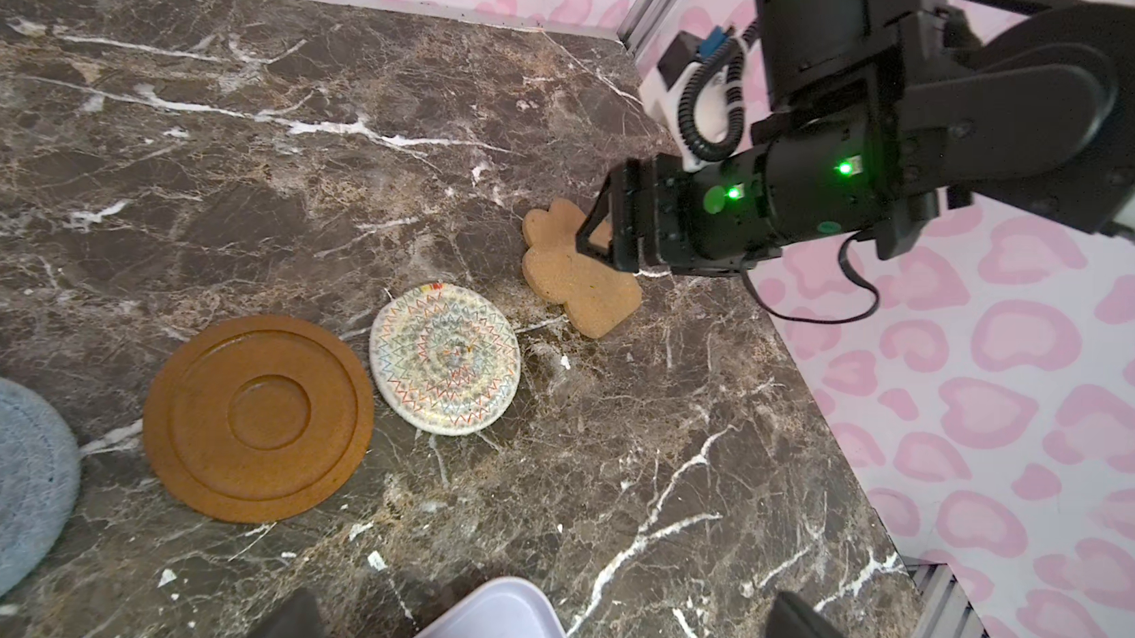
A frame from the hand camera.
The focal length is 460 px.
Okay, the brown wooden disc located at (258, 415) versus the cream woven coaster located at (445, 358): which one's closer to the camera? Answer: From the camera's viewpoint, the closer of the brown wooden disc located at (258, 415) and the cream woven coaster located at (445, 358) is the brown wooden disc.
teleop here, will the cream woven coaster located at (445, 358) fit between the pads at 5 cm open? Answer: no
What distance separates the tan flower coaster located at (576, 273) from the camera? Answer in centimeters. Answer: The tan flower coaster located at (576, 273) sits 39.8 cm from the camera.
